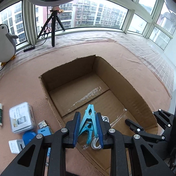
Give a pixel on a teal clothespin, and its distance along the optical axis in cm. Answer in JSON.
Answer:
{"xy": [89, 119], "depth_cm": 11.3}

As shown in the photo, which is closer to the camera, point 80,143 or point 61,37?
point 80,143

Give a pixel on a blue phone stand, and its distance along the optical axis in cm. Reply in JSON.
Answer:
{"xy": [44, 132], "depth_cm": 14.0}

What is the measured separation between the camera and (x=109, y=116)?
0.630 feet

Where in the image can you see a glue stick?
[0,114]

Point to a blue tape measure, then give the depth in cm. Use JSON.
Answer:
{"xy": [28, 136], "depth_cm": 12.8}

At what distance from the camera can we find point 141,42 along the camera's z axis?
2.295ft

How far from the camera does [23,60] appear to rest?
274mm

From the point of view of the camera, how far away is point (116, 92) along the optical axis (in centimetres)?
22.4

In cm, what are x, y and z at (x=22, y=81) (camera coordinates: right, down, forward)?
(-22.3, -2.5, 21.6)

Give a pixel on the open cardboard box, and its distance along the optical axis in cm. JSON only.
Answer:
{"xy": [123, 90], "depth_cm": 20.4}

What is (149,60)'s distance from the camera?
17.34 inches

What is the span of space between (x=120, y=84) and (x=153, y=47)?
113.9 centimetres

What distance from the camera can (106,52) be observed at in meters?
0.37

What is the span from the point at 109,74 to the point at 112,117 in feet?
0.38

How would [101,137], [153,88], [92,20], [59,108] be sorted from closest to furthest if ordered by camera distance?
[101,137] < [59,108] < [153,88] < [92,20]

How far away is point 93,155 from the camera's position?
0.439 feet

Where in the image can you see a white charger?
[15, 146]

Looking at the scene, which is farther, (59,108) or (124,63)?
(124,63)

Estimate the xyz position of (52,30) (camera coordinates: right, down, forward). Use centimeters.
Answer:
(-17.1, -28.1, 30.2)

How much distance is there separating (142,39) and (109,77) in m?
1.17

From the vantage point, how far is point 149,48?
642 mm

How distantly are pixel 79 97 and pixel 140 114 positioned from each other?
0.17 meters
